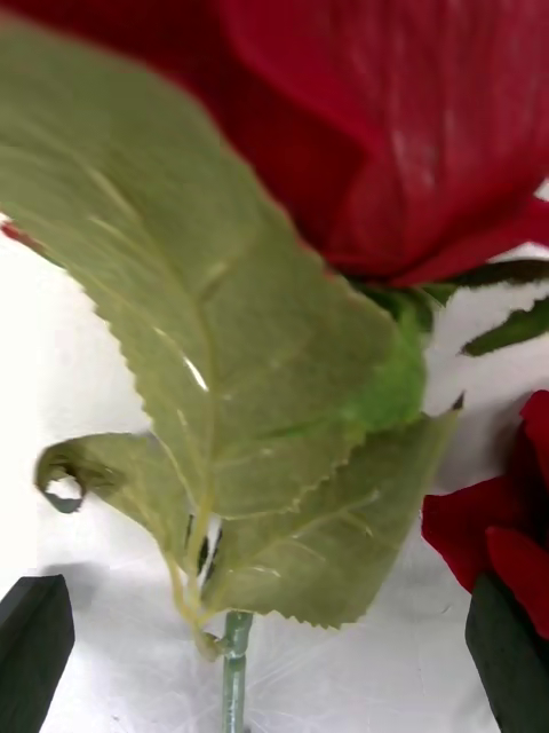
The photo places the spot at pixel (x=339, y=714) at a depth of 12.7 centimeters.
Of the spot at pixel (x=438, y=711) and the spot at pixel (x=66, y=613), the one sitting further away is the spot at pixel (x=438, y=711).
The spot at pixel (x=77, y=288) appears at a camera distance of 8.8 centimeters.
